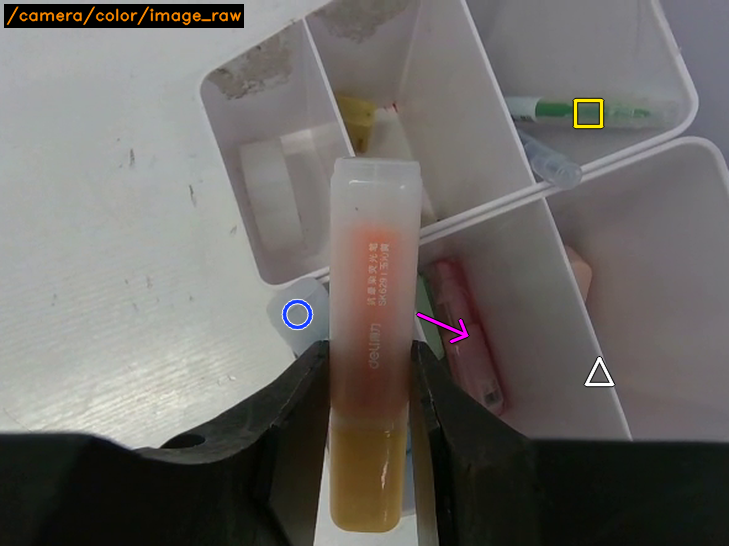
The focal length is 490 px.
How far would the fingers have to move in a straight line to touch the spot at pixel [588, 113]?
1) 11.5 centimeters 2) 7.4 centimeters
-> 1
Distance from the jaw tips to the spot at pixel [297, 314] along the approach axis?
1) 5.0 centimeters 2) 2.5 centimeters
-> 2
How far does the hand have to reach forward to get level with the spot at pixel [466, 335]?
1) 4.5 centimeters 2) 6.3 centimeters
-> 2
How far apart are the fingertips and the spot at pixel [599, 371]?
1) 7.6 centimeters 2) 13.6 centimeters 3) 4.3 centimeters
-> 1
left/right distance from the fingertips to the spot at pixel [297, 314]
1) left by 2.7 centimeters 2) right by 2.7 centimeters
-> 1
